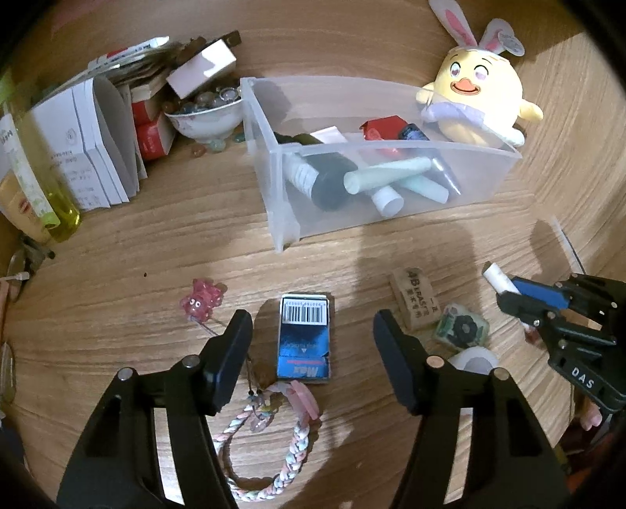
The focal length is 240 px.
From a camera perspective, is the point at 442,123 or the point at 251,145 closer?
the point at 251,145

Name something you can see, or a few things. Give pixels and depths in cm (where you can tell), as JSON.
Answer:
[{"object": "bench", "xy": [391, 250], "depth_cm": 17.0}, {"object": "clear bin", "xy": [391, 150]}, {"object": "blue box", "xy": [305, 341], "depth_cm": 12.1}]

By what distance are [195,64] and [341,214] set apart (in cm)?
21.7

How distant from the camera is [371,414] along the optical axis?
105mm

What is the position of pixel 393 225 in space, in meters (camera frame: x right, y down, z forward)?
(0.065, -0.022, 0.186)

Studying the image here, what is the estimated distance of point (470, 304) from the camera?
5.76 inches

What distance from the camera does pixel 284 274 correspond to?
0.501ft

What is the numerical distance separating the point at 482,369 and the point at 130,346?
212mm

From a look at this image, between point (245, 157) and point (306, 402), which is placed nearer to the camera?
point (306, 402)

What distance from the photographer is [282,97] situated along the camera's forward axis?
0.694 feet

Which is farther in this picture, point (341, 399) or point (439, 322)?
point (439, 322)

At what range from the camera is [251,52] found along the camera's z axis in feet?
0.737

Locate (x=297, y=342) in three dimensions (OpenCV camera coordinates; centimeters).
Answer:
(-0.8, 4.7, 12.0)

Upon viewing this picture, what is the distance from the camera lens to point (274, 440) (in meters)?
0.093

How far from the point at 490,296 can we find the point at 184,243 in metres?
0.239

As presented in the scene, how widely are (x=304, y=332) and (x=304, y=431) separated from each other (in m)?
0.053

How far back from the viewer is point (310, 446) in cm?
9.3

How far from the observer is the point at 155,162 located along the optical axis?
8.78 inches
